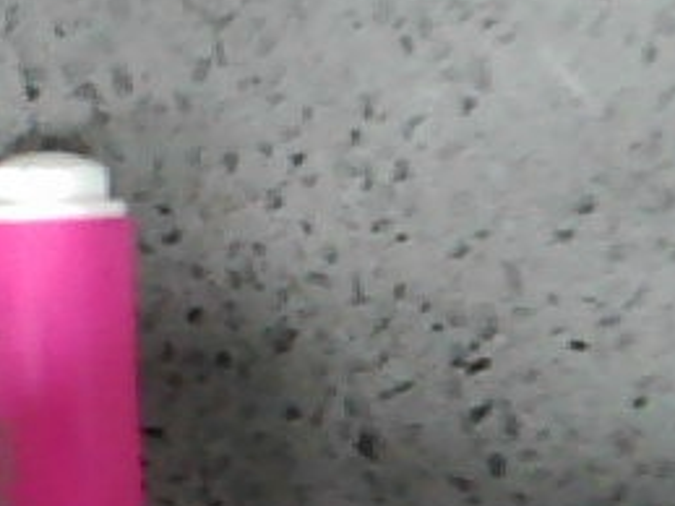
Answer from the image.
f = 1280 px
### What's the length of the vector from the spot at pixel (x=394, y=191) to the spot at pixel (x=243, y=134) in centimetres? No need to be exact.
~2 cm

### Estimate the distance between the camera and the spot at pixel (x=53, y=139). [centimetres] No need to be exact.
~13 cm

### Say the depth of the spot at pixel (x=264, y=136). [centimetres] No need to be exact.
~14 cm

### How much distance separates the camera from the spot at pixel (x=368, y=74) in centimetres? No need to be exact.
~14 cm

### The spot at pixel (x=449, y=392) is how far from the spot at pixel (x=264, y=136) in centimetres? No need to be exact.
~3 cm

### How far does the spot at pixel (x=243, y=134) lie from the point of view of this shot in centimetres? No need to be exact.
~14 cm

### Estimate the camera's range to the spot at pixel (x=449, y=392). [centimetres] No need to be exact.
~14 cm

